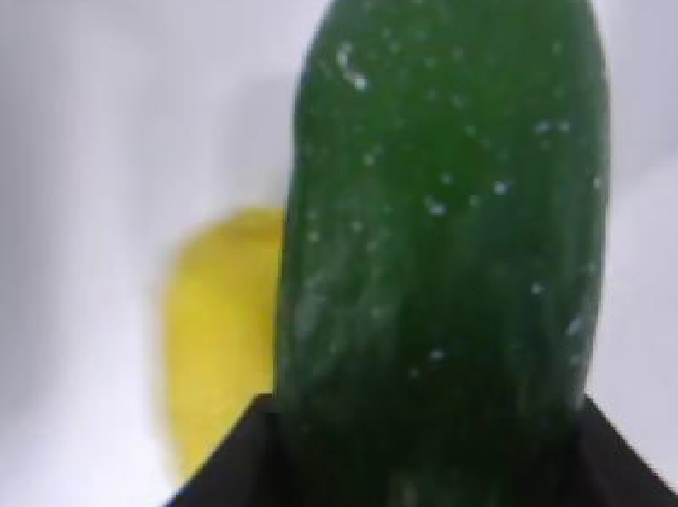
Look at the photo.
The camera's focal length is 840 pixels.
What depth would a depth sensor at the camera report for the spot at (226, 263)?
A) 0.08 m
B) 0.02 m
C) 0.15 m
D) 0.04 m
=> C) 0.15 m
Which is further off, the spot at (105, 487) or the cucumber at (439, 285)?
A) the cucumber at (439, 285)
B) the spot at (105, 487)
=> B) the spot at (105, 487)
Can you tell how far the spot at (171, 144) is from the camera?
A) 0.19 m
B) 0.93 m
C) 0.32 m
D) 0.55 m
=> A) 0.19 m
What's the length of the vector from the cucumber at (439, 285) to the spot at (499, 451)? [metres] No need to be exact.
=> 0.02 m
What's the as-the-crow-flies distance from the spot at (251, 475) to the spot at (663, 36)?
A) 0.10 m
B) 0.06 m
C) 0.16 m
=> A) 0.10 m
